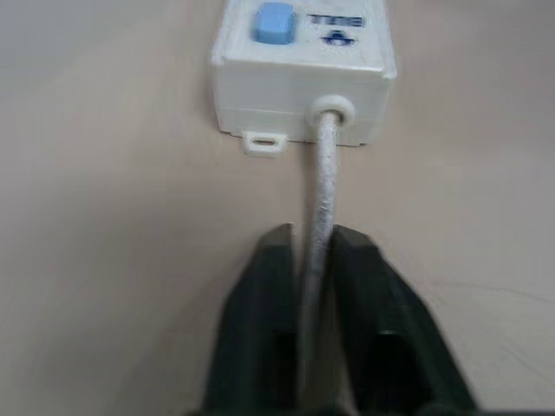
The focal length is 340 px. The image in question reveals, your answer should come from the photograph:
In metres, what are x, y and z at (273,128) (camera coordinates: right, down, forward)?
(-0.001, -0.029, 0.123)

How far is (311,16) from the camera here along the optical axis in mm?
118

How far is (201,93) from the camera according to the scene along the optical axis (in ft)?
0.468

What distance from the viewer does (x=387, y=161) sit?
128 mm

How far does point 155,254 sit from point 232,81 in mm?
60

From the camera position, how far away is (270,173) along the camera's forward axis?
123 mm

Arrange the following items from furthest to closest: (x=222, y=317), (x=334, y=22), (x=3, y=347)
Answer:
(x=334, y=22)
(x=3, y=347)
(x=222, y=317)

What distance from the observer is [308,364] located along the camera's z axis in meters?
0.081

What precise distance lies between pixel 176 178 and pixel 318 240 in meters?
0.057

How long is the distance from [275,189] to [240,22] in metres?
0.057

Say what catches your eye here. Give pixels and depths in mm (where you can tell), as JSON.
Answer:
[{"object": "cord", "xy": [318, 208]}, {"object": "blue switch", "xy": [273, 22], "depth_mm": 108}]

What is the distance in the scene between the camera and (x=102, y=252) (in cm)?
10.6

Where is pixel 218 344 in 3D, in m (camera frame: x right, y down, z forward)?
(-0.011, 0.025, 0.063)

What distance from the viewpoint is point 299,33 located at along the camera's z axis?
112 mm

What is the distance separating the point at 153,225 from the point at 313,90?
6.8 cm

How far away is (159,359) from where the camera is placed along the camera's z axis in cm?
9.0

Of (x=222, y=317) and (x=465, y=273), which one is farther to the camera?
(x=465, y=273)
